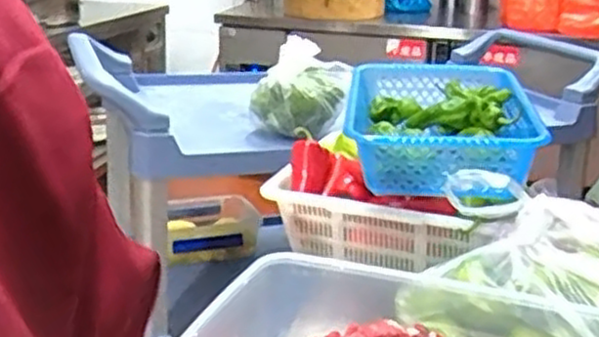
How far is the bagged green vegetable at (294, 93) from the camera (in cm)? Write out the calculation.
Endpoints: (318, 47), (267, 130)
Physical size ≈ 15.8 cm
Size in pixels = √((318 - 267)² + (130 - 47)²) = 97 px
Focal length ≈ 760 px
Depth = focal length · physical size / size in pixels = 760 · 15.8 / 97 = 123.8 cm
